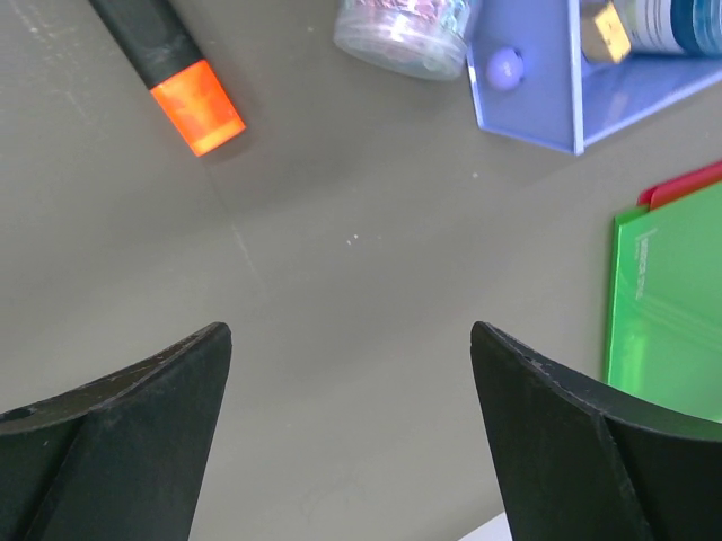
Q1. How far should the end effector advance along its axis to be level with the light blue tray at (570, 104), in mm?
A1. 96 millimetres

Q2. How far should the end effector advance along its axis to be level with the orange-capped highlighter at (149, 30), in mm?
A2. 106 millimetres

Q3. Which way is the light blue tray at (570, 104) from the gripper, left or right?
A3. right

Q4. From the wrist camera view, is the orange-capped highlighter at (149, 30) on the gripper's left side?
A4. yes

